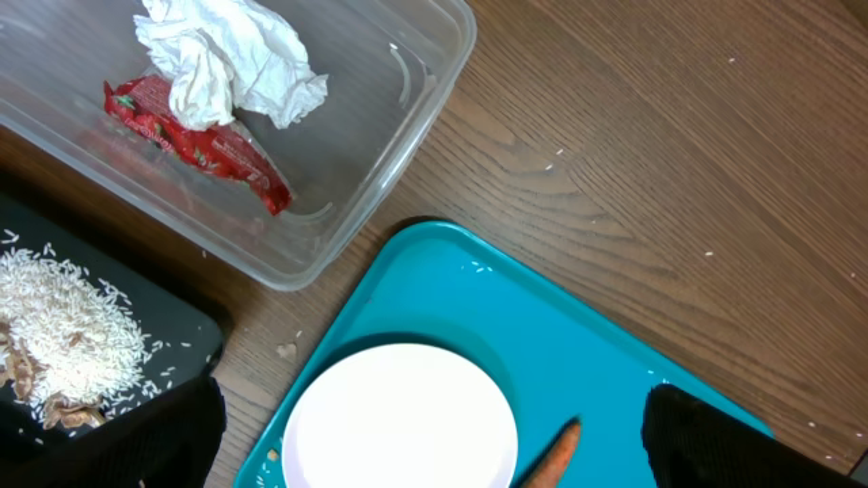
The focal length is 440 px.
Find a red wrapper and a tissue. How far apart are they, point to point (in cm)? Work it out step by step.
Red wrapper: pixel (214, 149), depth ≈ 29.1 cm
Tissue: pixel (227, 49), depth ≈ 27.5 cm
Offset across the image ≈ 6.2 cm
Depth offset = 29.1 - 27.5 = 1.6 cm
Straight-line distance = √(offset across the image² + depth offset²) = √(6.2² + 1.6²) = 6.4 cm
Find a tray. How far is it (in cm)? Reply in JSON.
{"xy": [448, 296], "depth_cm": 35.7}
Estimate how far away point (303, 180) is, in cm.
33.1
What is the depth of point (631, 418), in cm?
39.2
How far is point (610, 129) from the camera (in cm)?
35.6
